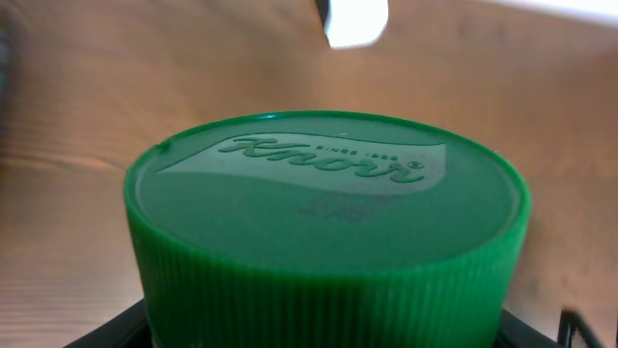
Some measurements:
Guess how far the surface at x=21, y=318 is from the lens. A rough figure will do. Don't use digits. thirty-three centimetres
What is the distance between the surface at x=363, y=16 and the surface at x=260, y=36, measured point to point? A rough figure will do. Don't use digits. fifteen centimetres
Tell me the distance between the camera and the surface at x=17, y=321. A rough figure will do. Don't use digits. thirty-three centimetres
Can you see whether the surface at x=363, y=16 or the surface at x=523, y=141 is farther from the camera? the surface at x=523, y=141
Report the point-to-point distance between the surface at x=17, y=321 and the surface at x=523, y=141. A rough figure will do. Don't use digits. seventy-eight centimetres
Estimate the distance that separates the surface at x=21, y=318 and the surface at x=381, y=53. A rough figure will do. Don't use digits. fifty-nine centimetres
depth from camera for the surface at x=381, y=53
A rough figure will do. Don't use digits. fifty-two centimetres
From where the camera stands, is the surface at x=36, y=218 or the surface at x=260, y=36 closer? the surface at x=36, y=218
